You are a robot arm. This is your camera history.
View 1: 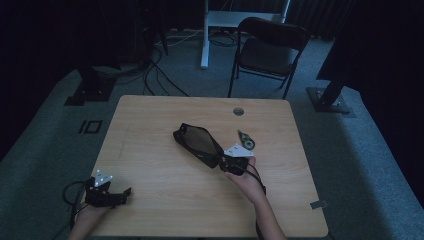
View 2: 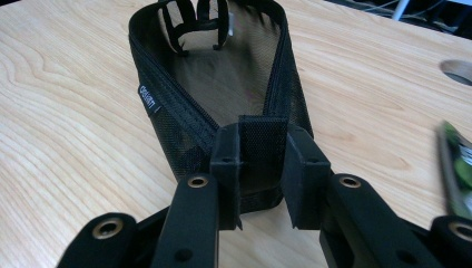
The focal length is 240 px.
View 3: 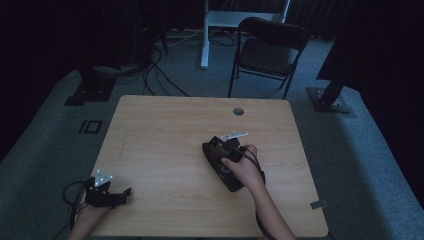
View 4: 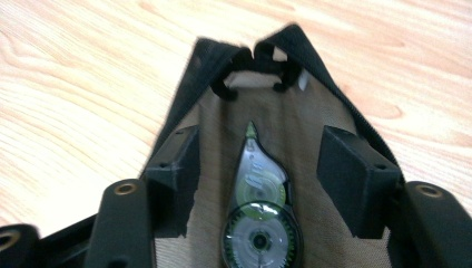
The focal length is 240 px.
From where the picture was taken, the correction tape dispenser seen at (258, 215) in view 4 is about 0.15 m away.
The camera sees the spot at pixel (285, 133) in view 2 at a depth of 0.09 m.
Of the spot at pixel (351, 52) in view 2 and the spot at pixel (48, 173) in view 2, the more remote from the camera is the spot at pixel (351, 52) in view 2.
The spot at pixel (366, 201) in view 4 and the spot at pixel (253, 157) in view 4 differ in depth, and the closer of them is the spot at pixel (366, 201) in view 4.
